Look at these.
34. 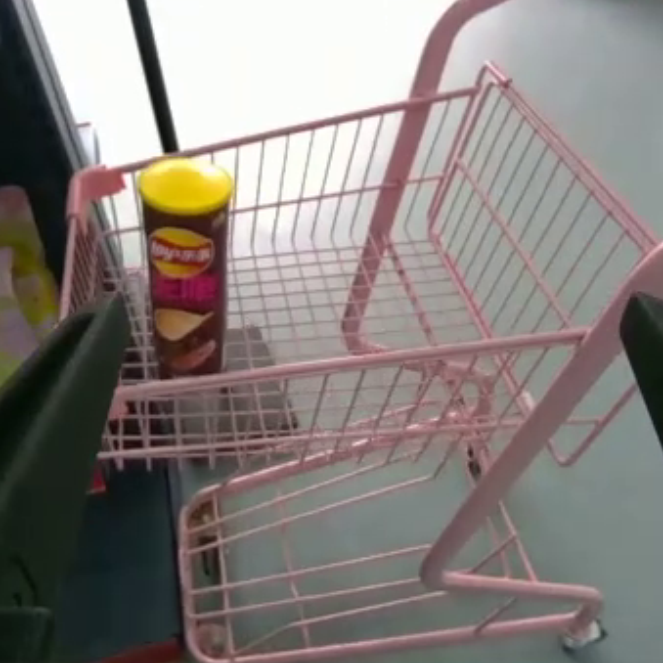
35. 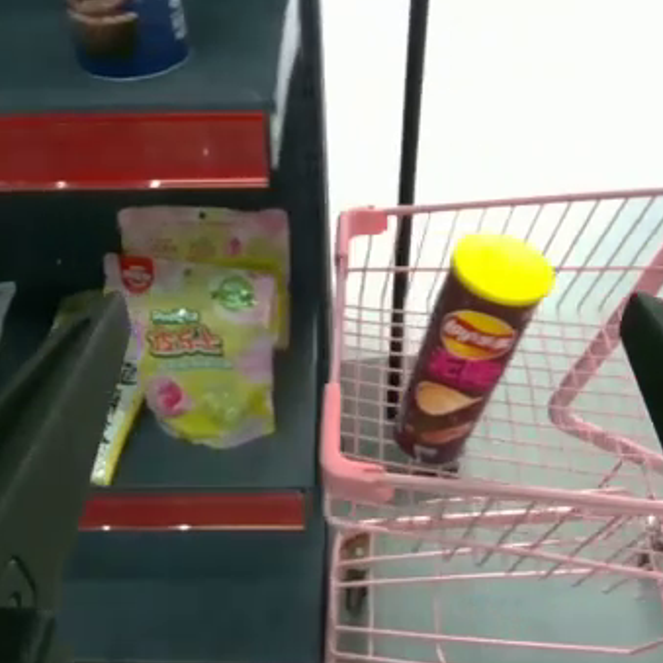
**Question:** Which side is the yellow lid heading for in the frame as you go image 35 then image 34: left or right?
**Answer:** left

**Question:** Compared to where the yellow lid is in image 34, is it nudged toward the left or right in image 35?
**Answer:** right

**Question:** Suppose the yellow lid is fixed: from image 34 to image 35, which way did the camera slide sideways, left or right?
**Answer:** left

